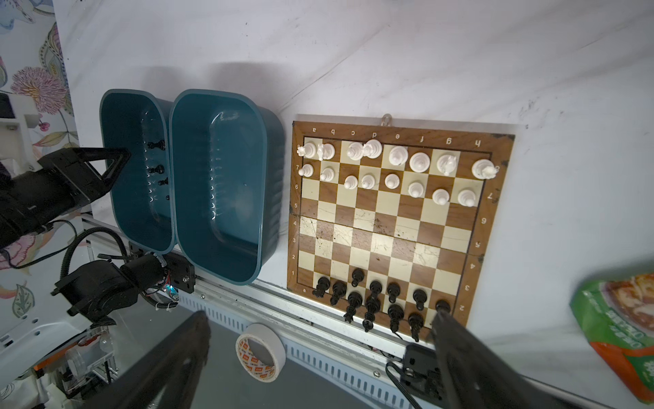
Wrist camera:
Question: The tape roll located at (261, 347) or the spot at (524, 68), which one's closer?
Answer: spot at (524, 68)

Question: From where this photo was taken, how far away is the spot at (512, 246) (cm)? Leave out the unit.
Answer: 24.4

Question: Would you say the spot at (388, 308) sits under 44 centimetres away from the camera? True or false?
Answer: True

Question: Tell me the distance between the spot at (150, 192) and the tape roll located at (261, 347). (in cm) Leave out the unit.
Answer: 36.0

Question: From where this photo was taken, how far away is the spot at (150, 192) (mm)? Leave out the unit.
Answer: 460

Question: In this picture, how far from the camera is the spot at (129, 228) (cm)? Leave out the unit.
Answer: 42.7

